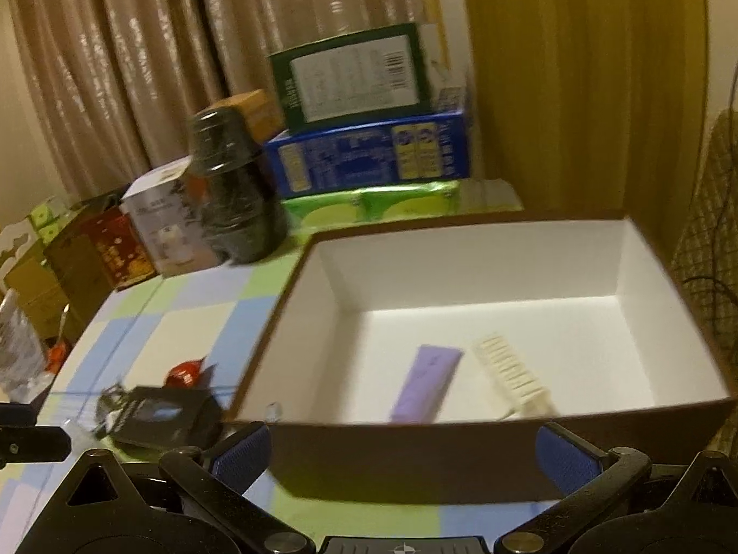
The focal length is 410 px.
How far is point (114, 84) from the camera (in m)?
1.107
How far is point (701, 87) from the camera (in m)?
0.542
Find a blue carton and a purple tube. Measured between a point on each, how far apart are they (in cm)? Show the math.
Blue carton: pixel (421, 147), depth: about 48.5 cm
Purple tube: pixel (433, 368), depth: about 38.7 cm
Gap across the image: about 27.0 cm
Depth gap = 48.5 - 38.7 = 9.8 cm
Distance = sqrt(gap across the image^2 + depth gap^2) = sqrt(27.0^2 + 9.8^2) = 28.7 cm
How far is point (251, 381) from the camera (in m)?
0.287
